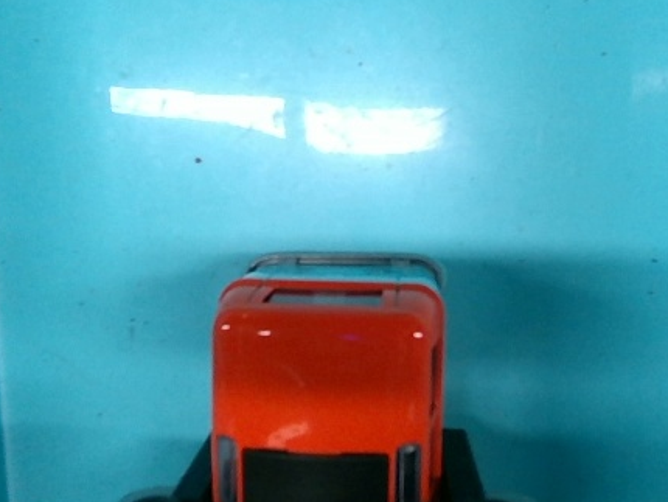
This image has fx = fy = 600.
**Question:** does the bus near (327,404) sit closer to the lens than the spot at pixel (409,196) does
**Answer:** Yep

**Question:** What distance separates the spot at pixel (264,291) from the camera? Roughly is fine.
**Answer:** 5 in

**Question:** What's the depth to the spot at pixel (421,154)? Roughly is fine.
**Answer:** 7 in

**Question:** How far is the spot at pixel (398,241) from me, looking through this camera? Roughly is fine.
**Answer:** 7 in

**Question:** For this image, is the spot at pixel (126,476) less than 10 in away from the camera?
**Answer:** Yep

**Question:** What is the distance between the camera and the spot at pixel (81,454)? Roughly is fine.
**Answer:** 7 in

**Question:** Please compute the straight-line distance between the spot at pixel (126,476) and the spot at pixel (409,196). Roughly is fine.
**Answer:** 5 in

